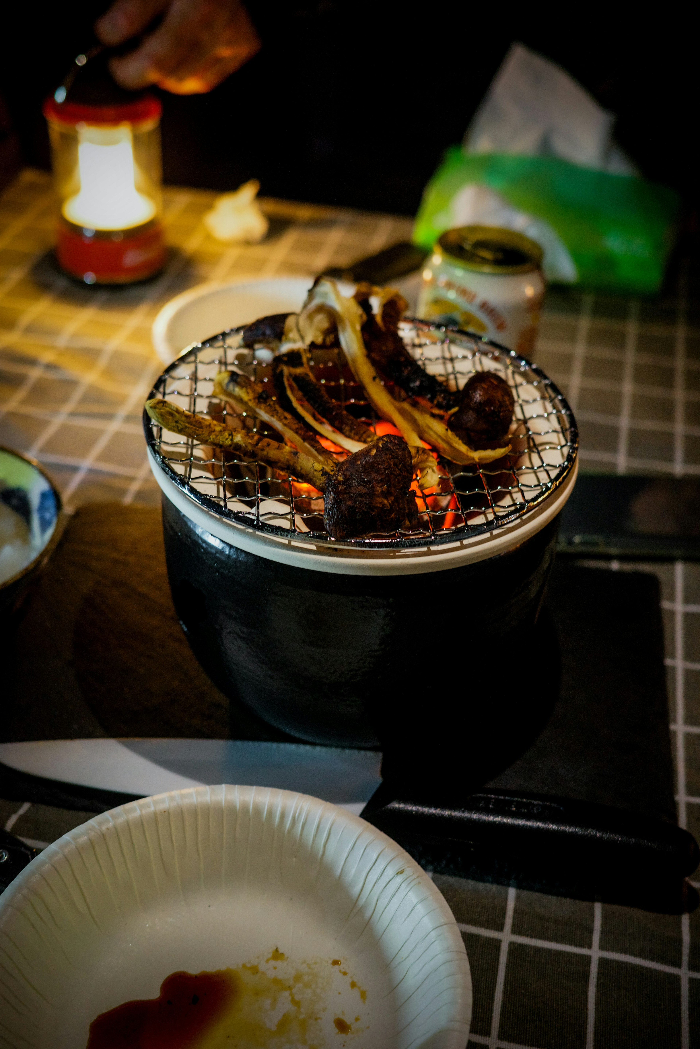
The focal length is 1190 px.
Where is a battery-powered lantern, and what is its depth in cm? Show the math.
Location: (105, 177)
Endpoints: (88, 53), (118, 282)
Span in the image = sqrt((118 - 88)^2 + (282 - 53)^2) = 231 px
Actual span ≈ 14.1 cm
Depth = focal length * actual span / span in the image = 1190 * 14.1 / 231 = 72.6 cm
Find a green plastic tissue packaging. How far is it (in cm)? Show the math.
Location: (573, 209)
Endpoints: (435, 175), (672, 242)
Span in the image = sqrt((672 - 435)^2 + (242 - 175)^2) = 246 px
Actual span ≈ 15.7 cm
Depth = focal length * actual span / span in the image = 1190 * 15.7 / 246 = 75.9 cm
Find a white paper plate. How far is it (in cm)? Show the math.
Location: (223, 310)
Endpoints: (151, 334), (313, 279)
Span in the image = sqrt((313 - 151)^2 + (334 - 279)^2) = 171 px
Actual span ≈ 9.1 cm
Depth = focal length * actual span / span in the image = 1190 * 9.1 / 171 = 63.3 cm
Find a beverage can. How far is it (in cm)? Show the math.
Location: (485, 284)
Endpoints: (432, 252), (538, 318)
Span in the image = sqrt((538 - 432)^2 + (318 - 252)^2) = 125 px
Actual span ≈ 6.2 cm
Depth = focal length * actual span / span in the image = 1190 * 6.2 / 125 = 59.0 cm
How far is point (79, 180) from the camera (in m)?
0.721
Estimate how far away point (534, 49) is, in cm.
79.6
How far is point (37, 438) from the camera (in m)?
0.634
